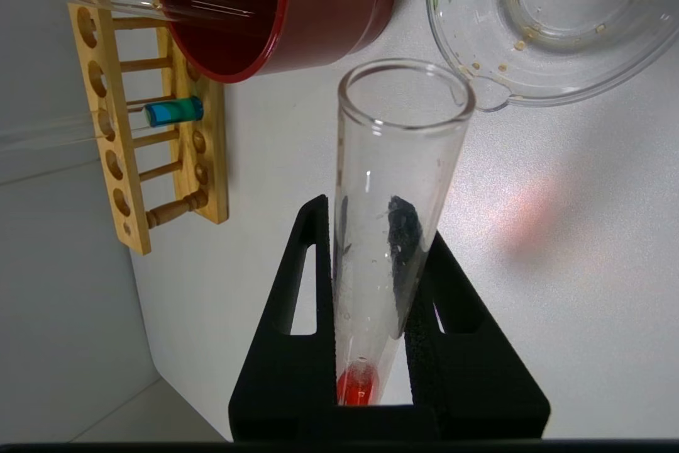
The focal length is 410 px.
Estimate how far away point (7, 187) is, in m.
0.424
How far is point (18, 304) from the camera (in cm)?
47.9
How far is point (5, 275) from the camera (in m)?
0.456
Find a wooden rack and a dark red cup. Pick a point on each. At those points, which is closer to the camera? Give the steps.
Wooden rack: at (196, 167), depth ≈ 35.9 cm
Dark red cup: at (322, 29), depth ≈ 17.3 cm
Depths: 17.3 < 35.9
Answer: dark red cup
